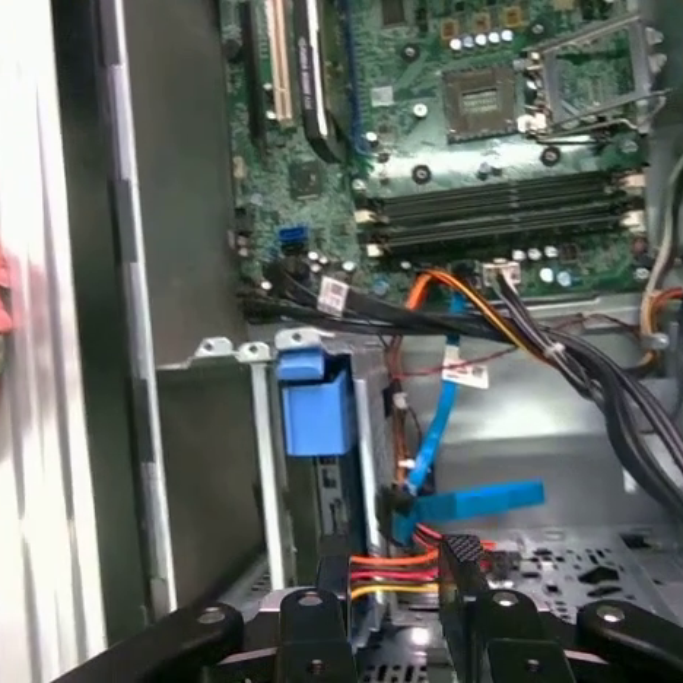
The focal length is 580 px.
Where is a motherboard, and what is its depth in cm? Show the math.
Pixel: (423, 124)
Edge pixels: (231, 141), (644, 141)
Apparent span = 644 − 231 = 413 px
Real span ≈ 24.9 cm
Depth = focal length × real span / apparent span = 580 × 24.9 / 413 = 35.0 cm
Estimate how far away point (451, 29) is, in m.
0.343
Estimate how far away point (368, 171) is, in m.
0.357
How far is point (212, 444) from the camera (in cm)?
31.5
